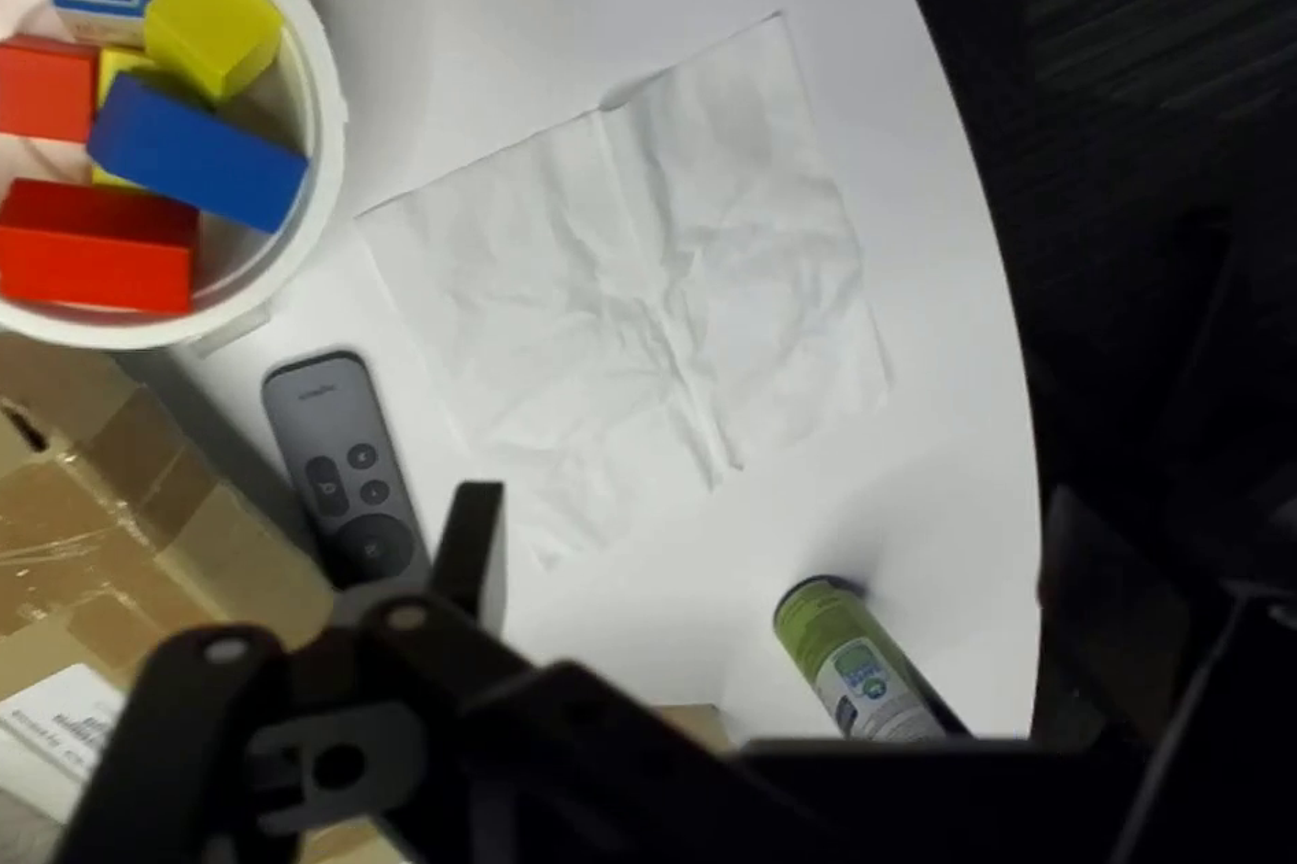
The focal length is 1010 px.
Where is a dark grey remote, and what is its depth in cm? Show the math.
Location: (321, 402)
Edges: (298, 491), (397, 458)
Apparent size = √((397 − 298)² + (491 − 458)²) = 104 px
Physical size ≈ 4.7 cm
Distance = focal length × physical size ÷ apparent size = 1010 × 4.7 ÷ 104 = 45.6 cm
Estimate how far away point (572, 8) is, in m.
0.41
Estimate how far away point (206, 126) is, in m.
0.33
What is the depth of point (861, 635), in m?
0.51
